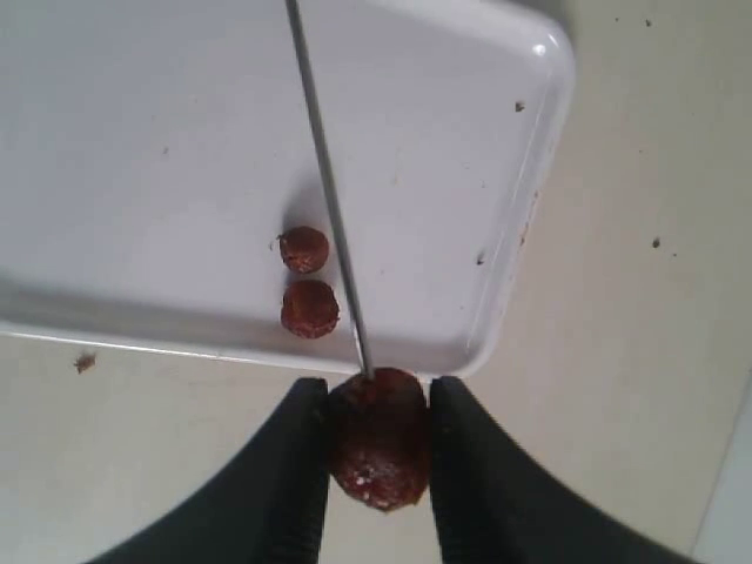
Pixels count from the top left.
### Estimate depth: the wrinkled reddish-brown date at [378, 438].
~0.110 metres

